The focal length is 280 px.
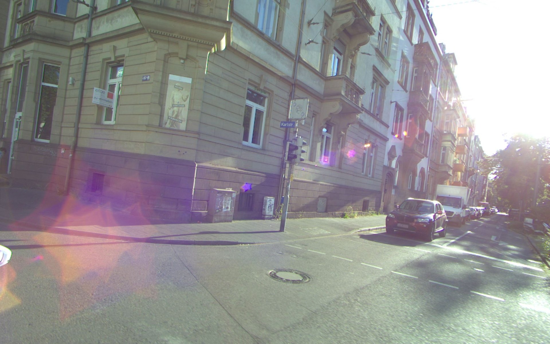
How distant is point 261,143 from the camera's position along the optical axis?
10895mm

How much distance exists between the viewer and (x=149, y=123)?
26.2 feet

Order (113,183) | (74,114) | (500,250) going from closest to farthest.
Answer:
1. (113,183)
2. (74,114)
3. (500,250)

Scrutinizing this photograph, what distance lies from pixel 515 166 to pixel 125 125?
49281 mm

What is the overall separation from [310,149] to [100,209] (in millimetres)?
8730

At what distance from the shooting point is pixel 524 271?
25.7 feet

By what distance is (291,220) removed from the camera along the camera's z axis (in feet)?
37.4

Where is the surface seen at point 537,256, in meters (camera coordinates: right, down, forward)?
(10.83, 3.06, 11.71)

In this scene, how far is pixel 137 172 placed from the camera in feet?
26.9

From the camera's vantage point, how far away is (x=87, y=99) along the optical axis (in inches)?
399

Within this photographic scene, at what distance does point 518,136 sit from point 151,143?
5177 cm

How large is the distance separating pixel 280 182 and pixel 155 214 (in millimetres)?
5051

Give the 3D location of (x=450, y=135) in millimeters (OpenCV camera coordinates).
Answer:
(21492, -5283, 34937)

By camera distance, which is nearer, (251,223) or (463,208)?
(251,223)

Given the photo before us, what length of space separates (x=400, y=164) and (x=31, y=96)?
23.9 m

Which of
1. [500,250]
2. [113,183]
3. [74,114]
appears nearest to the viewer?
[113,183]

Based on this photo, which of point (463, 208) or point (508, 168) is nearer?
point (463, 208)

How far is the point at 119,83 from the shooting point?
9654 millimetres

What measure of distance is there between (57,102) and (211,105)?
6.73 metres

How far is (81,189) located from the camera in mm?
9796

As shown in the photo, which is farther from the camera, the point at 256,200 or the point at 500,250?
the point at 500,250

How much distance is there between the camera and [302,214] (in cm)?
1256

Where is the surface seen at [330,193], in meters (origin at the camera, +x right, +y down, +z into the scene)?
(2.78, 0.65, 14.48)
